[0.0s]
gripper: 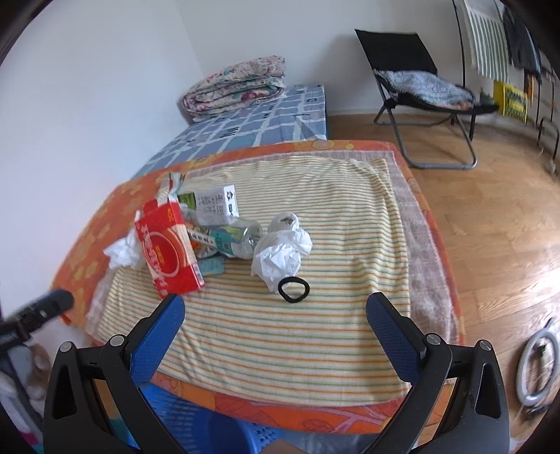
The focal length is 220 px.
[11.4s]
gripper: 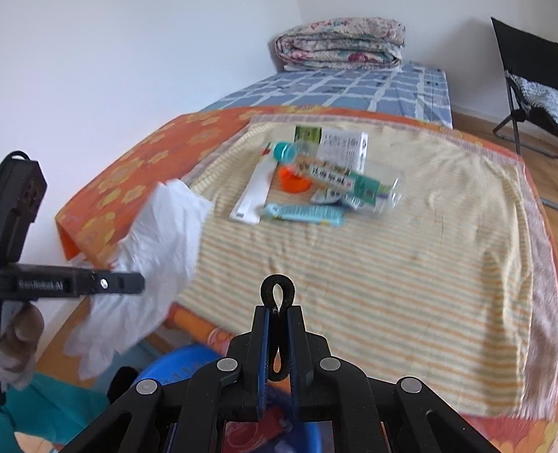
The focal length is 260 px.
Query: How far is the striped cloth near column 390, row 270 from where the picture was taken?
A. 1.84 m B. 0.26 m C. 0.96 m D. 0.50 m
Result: B
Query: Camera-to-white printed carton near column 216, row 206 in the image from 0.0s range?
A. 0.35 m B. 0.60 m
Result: A
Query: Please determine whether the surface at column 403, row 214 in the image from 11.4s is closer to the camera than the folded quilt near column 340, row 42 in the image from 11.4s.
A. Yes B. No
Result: A
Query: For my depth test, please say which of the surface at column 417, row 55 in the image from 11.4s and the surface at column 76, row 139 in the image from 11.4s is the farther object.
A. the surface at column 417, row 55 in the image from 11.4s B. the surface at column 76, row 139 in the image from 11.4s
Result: A
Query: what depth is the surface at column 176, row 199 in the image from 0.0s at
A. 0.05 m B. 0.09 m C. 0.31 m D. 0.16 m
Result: C
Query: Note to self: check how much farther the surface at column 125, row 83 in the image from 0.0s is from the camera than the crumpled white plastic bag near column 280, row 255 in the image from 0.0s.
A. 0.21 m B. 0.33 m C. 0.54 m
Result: C
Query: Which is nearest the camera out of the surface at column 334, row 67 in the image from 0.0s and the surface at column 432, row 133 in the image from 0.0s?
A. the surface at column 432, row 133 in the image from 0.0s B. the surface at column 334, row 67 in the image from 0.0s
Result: A
